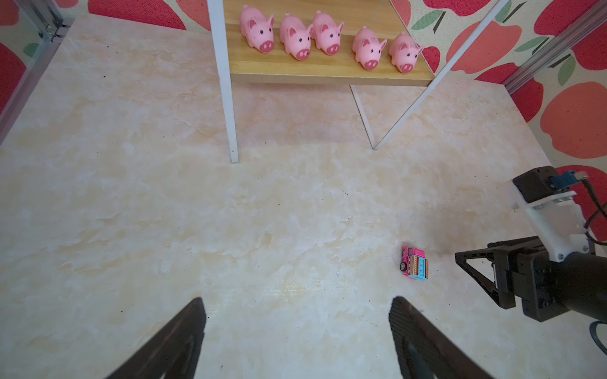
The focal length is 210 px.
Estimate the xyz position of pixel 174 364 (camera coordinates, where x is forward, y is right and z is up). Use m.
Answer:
(0.074, -0.043, -0.059)

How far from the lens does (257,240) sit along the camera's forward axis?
320 millimetres

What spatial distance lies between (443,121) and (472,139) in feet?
0.27

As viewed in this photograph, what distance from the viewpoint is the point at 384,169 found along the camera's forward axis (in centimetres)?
42.7

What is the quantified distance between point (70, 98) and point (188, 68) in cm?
19.2

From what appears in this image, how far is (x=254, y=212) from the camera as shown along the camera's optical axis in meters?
0.34

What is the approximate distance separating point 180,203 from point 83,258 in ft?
0.40

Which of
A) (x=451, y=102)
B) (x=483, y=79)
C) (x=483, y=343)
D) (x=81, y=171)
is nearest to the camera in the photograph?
(x=81, y=171)

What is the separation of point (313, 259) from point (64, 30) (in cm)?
63.0

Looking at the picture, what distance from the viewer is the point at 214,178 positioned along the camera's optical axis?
345 millimetres

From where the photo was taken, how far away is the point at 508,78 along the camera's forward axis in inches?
26.63

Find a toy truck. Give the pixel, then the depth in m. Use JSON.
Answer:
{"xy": [414, 267], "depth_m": 0.327}

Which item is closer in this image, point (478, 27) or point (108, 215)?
point (478, 27)

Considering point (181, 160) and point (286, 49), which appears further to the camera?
point (181, 160)

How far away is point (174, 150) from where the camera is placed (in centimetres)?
35.0

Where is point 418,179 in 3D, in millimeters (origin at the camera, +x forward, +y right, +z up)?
(436, 246, 10)

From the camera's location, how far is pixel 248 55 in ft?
0.79

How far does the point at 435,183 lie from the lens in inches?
17.33
